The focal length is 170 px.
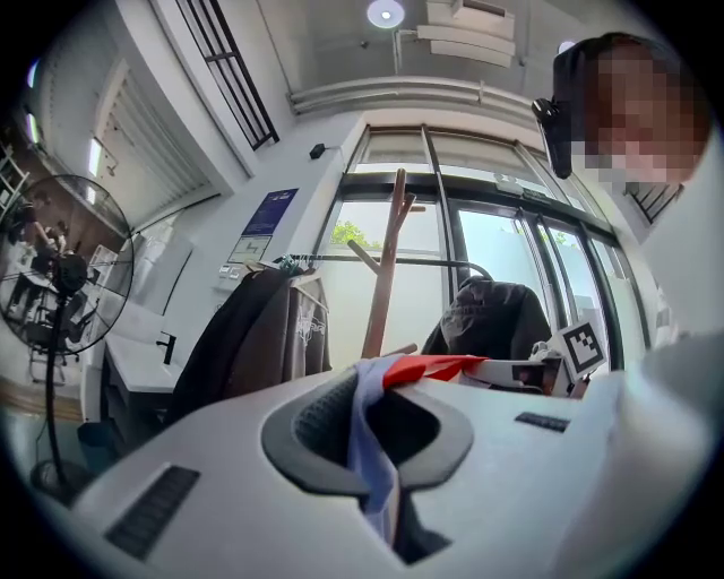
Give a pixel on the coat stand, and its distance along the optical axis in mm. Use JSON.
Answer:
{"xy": [385, 271], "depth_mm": 344}

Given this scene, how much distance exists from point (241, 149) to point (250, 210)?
0.89 meters

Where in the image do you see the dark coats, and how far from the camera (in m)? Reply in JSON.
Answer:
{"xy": [244, 338], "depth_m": 0.400}

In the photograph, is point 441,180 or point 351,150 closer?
point 441,180

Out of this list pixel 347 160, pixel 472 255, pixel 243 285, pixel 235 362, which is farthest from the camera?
pixel 347 160

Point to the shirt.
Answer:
(408, 370)

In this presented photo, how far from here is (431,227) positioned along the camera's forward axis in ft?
4.06

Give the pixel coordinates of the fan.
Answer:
(63, 278)

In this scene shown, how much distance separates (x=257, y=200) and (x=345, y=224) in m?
0.76

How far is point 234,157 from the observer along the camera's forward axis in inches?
49.22

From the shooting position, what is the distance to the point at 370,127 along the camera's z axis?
2.30 meters

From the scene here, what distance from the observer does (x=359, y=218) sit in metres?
1.40

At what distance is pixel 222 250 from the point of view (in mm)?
998

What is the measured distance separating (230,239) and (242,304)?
924mm

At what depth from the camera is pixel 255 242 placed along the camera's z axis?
0.94 m

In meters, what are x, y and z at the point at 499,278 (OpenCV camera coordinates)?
(0.899, -0.042, 0.940)

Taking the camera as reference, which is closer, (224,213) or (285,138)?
(224,213)

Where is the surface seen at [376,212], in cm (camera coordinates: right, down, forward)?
(12.1, -63.4, 140.3)

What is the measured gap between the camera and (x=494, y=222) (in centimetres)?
114.5

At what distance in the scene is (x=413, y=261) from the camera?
70.0 centimetres

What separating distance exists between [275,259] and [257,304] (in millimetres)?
453
